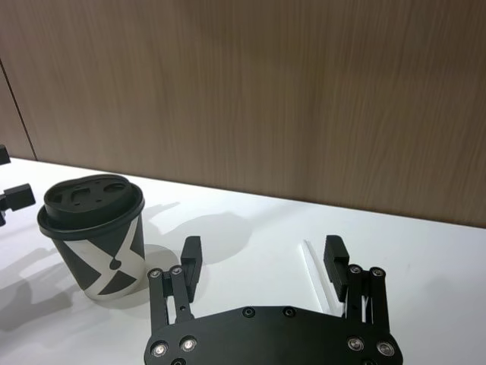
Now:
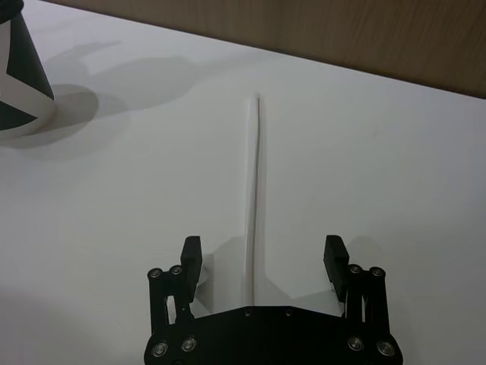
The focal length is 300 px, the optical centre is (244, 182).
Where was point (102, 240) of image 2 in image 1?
out of view
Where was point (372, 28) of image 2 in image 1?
[380, 183]
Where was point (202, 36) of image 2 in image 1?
[242, 193]
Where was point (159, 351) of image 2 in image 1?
on the gripper
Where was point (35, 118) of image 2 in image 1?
[135, 280]
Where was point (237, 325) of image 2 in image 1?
on the gripper
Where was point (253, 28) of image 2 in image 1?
[285, 186]
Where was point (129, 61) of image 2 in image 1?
[190, 219]
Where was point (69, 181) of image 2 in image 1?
hidden
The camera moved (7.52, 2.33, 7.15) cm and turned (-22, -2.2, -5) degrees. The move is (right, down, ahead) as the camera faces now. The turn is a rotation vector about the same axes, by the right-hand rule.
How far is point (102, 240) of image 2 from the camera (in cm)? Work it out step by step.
Same point in image 1: out of view, so can't triangulate
Depth ≈ 19.8 cm
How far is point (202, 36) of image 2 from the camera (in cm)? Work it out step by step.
Same point in image 1: (242, 193)
Lens distortion: small
Corrected for the turn = (242, 193) rotated by (22, 2.2, 5) degrees = (258, 74)
Shift in x = 258 - 202 = 56 px
Pixels from centre = 258 - 244 = 14 px
Depth = (focal length · move right - pixels from centre · move ahead) / shift = (300 · 7.52 - 14 · 7.15) / 56 = (2256 - 100.1) / 56 = 2155.9 / 56 = 38.5 cm
